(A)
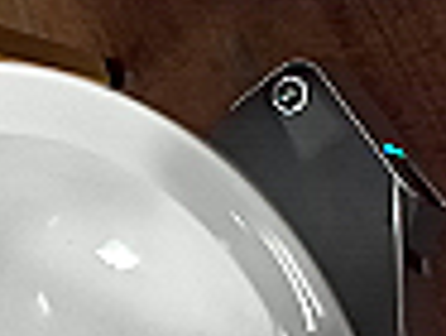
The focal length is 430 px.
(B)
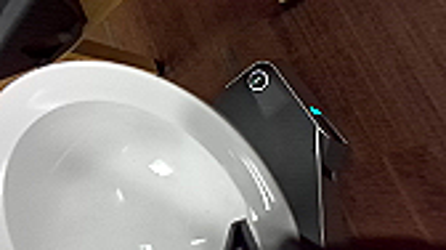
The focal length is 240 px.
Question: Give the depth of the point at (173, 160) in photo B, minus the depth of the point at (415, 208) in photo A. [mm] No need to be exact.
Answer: -397 millimetres

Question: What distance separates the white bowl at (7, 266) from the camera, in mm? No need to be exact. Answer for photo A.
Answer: About 164 millimetres

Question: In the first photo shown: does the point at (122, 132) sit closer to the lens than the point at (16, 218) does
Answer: Yes

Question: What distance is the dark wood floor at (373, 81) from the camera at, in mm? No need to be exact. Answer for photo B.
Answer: About 766 millimetres

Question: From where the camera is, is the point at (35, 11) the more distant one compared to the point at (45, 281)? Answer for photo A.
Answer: Yes

